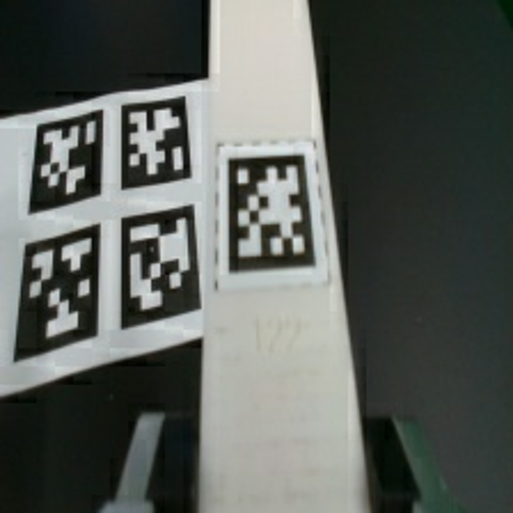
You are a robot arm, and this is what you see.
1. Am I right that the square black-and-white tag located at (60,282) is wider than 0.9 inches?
yes
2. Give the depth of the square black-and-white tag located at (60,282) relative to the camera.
It's roughly 22.3 centimeters from the lens.
